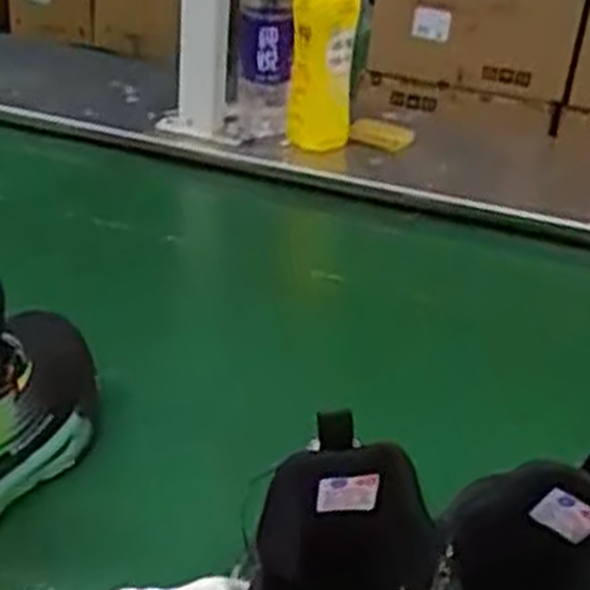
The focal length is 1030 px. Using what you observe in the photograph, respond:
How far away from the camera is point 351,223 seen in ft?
3.630

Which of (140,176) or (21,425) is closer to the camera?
(21,425)

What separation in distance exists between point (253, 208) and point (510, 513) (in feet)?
2.125

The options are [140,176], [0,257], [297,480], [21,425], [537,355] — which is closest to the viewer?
[297,480]

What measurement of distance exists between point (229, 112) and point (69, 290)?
0.946ft

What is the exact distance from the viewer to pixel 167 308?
1.065m

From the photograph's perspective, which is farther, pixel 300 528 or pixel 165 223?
pixel 165 223

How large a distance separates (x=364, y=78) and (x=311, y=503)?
229.2 cm

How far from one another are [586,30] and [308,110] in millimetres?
1475

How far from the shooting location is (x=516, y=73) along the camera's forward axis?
2.521m

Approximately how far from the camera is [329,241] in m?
1.101

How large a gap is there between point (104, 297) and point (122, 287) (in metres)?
0.022

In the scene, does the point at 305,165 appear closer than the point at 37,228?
No

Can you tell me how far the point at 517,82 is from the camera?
2.539 m

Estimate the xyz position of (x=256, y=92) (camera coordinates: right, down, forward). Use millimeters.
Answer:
(-43, -221, 1153)

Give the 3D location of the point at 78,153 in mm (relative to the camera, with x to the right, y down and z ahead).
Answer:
(-242, -157, 1159)

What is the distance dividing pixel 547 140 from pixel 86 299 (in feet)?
5.759

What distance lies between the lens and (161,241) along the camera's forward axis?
100.0 centimetres

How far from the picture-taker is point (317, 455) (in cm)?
44.8

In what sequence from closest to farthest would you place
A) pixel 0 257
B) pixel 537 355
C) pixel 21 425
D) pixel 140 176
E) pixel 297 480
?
pixel 297 480
pixel 21 425
pixel 537 355
pixel 0 257
pixel 140 176

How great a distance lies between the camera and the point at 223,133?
3.801ft

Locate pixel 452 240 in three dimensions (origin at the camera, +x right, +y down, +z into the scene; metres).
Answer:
(0.166, -0.057, 1.093)

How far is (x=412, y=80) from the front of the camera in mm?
2546
